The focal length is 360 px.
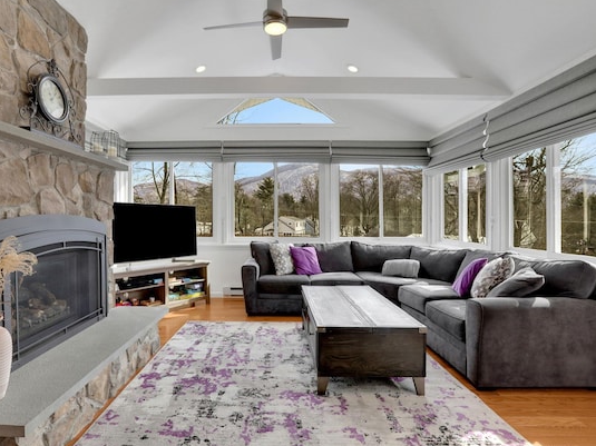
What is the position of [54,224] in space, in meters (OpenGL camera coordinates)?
(-1.43, -0.01, -2.02)

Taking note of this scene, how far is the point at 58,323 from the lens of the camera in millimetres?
2122

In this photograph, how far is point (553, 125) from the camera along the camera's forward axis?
306cm

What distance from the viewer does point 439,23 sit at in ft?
10.2

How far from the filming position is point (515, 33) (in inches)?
115

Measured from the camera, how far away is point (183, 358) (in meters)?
2.85

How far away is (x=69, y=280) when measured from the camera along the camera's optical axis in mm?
2280

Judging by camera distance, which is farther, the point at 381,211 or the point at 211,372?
the point at 381,211

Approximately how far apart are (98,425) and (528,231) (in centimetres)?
394

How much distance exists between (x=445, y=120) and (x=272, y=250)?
285cm

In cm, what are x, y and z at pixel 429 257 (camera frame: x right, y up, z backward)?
(164, -44, -460)

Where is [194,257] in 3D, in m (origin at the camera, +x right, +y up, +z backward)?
(-1.53, -0.51, -5.18)

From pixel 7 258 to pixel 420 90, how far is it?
141 inches

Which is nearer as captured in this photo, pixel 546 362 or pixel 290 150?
pixel 546 362

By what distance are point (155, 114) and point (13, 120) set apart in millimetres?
3242

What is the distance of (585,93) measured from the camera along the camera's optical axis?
276cm

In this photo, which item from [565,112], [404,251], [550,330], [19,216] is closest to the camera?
[19,216]

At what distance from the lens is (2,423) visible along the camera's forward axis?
50.8 inches

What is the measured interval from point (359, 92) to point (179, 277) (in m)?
3.17

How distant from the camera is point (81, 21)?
9.00 ft

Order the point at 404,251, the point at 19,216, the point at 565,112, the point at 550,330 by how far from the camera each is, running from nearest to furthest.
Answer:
the point at 19,216, the point at 550,330, the point at 565,112, the point at 404,251

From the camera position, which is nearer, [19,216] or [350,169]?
[19,216]

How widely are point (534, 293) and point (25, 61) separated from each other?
3.64 meters
